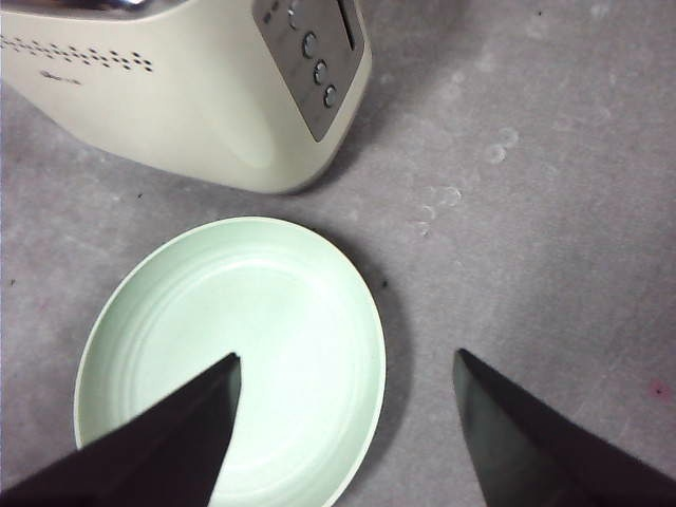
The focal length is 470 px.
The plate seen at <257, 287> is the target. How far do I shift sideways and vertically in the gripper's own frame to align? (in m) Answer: Left: 0.062 m, then down: 0.070 m
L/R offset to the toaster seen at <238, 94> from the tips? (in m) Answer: Left: 0.056 m
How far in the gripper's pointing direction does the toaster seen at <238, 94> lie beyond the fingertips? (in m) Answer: 0.154 m
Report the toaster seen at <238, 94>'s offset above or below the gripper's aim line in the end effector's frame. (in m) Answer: Up: 0.059 m
